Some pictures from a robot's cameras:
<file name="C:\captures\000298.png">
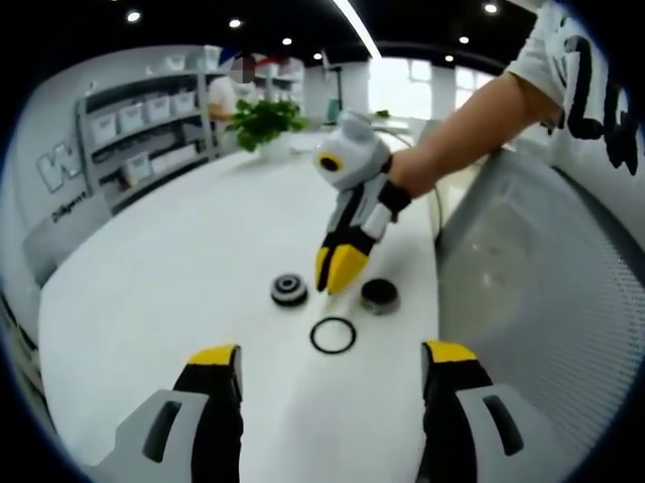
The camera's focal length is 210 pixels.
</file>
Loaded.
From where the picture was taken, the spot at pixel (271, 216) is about 42.9 centimetres away.
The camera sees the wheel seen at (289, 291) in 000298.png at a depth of 23.3 centimetres.
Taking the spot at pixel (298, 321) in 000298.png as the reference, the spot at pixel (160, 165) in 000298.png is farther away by 151.4 centimetres.
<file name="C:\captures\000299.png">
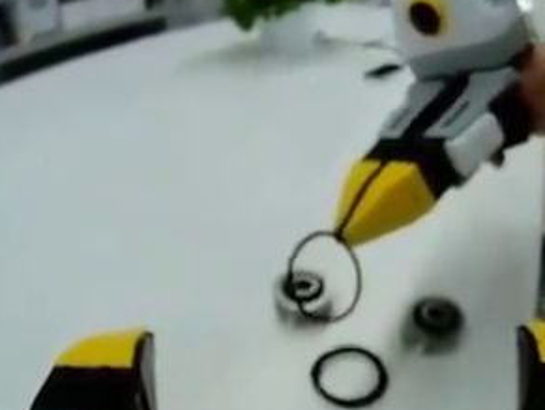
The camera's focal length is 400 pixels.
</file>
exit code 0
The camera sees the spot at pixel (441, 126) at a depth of 19.5 centimetres.
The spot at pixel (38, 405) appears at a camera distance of 7.0 centimetres.
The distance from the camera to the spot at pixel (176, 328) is 27.2 centimetres.
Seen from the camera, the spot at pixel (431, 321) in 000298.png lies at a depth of 20.7 centimetres.
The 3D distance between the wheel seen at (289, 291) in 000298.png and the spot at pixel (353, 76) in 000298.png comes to 544.6 centimetres.
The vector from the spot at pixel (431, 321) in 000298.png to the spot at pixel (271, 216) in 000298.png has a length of 35.2 centimetres.
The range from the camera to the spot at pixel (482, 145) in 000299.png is 18.1 centimetres.
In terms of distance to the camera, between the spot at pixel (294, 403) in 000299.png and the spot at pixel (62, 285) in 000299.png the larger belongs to the spot at pixel (62, 285) in 000299.png.
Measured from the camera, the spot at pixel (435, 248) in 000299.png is 32.5 centimetres away.
